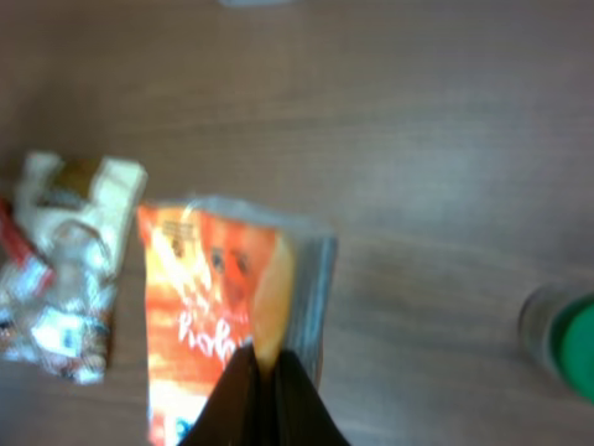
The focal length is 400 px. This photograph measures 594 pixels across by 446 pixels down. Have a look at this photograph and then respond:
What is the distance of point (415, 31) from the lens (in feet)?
1.138

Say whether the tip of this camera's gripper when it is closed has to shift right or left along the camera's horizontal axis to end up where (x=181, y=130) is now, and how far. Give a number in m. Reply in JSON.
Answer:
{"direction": "left", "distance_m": 0.110}

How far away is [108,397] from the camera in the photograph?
40.2 centimetres

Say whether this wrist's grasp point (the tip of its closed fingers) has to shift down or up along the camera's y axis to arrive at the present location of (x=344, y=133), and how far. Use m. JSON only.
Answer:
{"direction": "up", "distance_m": 0.113}

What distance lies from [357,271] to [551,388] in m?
0.164

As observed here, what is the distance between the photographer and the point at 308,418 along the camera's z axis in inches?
2.44

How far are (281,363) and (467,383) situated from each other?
0.958 ft

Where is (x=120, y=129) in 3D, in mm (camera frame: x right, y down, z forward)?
(-188, -100, 415)

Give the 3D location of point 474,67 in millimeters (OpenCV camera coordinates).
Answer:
(144, -126, 334)

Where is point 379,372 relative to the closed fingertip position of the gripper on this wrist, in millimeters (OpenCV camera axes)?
(74, 89, 244)

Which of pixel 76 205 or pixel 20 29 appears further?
pixel 20 29

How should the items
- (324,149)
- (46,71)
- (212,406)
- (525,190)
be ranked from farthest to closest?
1. (46,71)
2. (324,149)
3. (525,190)
4. (212,406)

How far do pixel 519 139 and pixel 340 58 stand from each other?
162 mm

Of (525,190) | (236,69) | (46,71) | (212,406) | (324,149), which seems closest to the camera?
(212,406)

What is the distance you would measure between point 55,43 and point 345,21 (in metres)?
0.336

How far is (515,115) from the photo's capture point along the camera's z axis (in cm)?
32.4

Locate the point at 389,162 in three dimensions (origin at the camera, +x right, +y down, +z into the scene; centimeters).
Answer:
(7.8, -5.1, 34.5)

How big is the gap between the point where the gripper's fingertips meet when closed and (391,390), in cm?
27.5

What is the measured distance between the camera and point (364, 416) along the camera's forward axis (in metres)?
0.339

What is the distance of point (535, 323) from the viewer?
29.0 cm

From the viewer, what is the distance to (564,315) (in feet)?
0.823

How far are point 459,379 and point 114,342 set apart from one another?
0.326m

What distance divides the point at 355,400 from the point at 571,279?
0.625 ft

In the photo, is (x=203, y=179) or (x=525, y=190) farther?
(x=203, y=179)

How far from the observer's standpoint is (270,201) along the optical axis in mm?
369

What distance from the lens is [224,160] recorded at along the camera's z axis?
1.257 feet

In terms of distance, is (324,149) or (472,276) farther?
(324,149)
